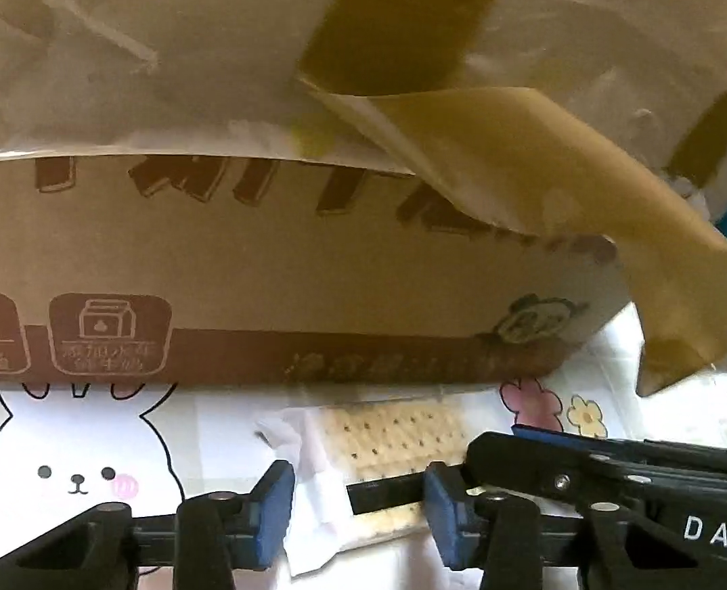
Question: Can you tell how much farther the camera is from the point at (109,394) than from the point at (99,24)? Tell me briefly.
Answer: Close to 81 mm.

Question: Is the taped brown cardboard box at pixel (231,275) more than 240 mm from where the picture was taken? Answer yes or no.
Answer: No

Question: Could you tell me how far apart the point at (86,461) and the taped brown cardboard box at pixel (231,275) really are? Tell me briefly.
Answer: About 75 mm, straight-line.

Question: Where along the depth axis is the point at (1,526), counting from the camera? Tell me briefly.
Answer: Estimated at 105 mm.

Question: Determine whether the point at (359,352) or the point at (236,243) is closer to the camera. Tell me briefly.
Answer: The point at (236,243), by the look of it.

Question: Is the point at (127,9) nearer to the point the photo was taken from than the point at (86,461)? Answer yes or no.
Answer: Yes

